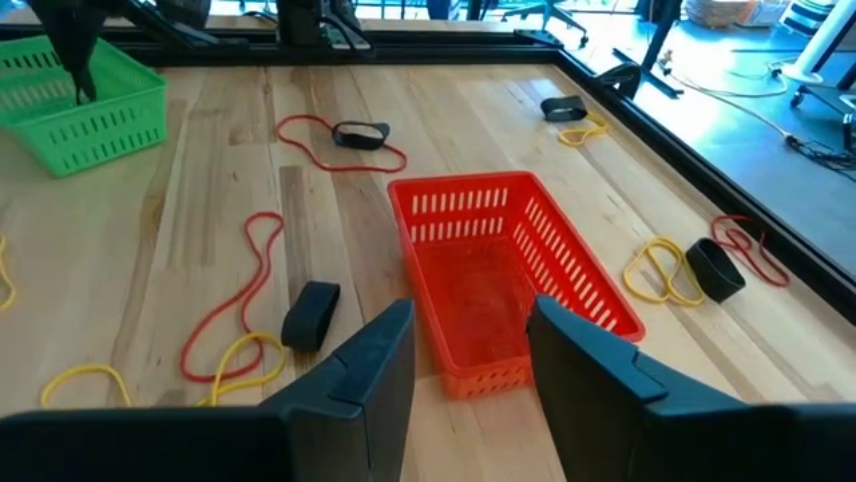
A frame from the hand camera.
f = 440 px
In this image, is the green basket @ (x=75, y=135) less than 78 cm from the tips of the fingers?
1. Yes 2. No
1
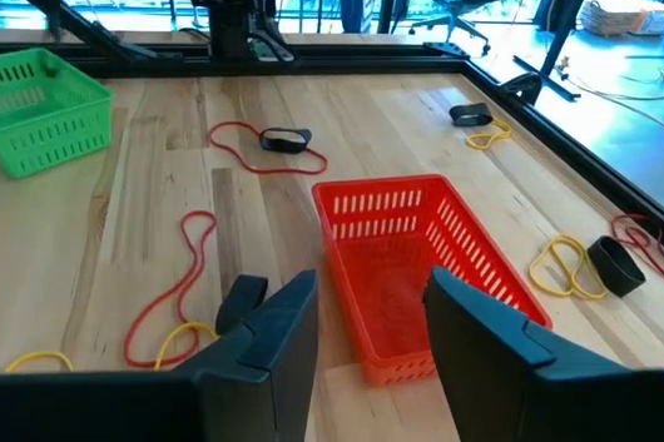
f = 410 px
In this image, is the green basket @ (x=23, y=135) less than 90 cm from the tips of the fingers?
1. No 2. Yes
2
